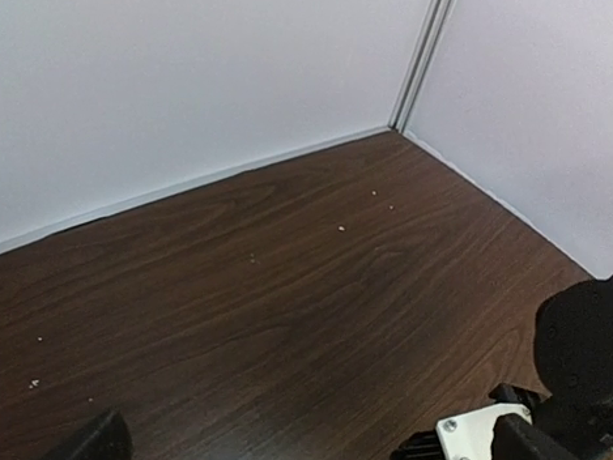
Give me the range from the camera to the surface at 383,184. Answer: Close to 68.9 cm.
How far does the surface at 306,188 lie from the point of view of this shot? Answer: Somewhere near 63.5 cm.
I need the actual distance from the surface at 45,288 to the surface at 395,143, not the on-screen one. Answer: Roughly 64.2 cm in a straight line.
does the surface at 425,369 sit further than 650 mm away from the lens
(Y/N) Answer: N.
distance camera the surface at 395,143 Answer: 81.1 cm or so.
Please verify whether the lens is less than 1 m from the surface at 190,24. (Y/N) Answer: Y.
